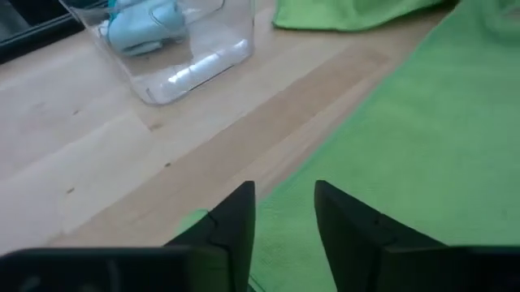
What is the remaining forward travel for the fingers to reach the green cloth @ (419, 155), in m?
Approximately 0.096 m.
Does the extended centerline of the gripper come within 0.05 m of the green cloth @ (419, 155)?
no
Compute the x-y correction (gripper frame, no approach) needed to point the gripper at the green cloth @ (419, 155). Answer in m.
Right by 0.114 m and down by 0.020 m.
